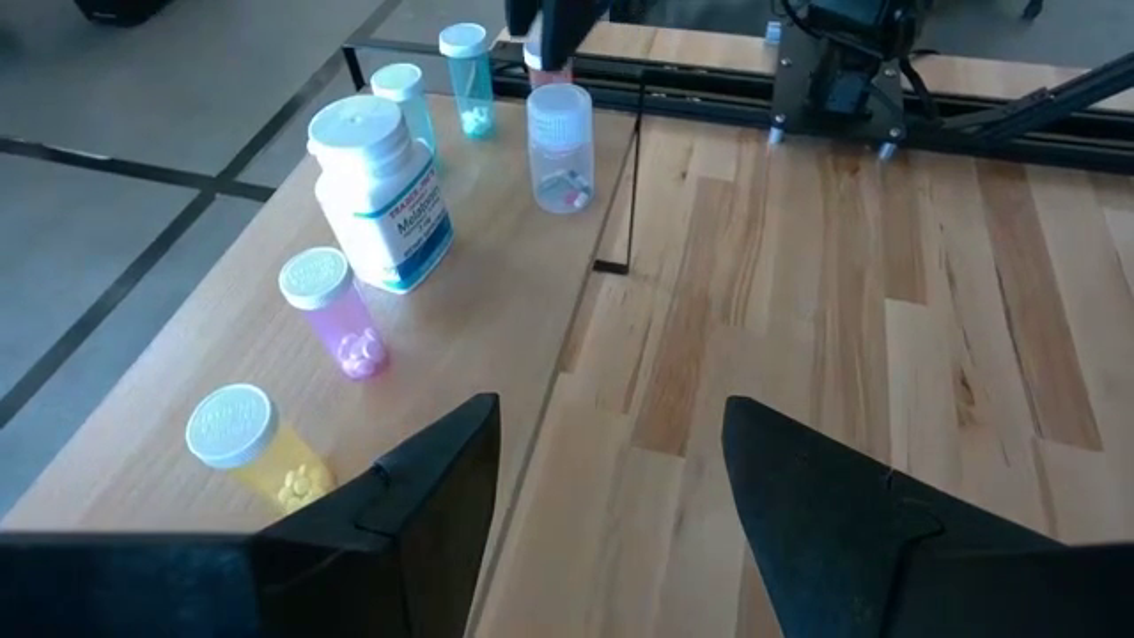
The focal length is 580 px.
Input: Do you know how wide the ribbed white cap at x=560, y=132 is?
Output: 0.030 meters
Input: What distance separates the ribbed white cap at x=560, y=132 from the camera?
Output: 0.277 meters
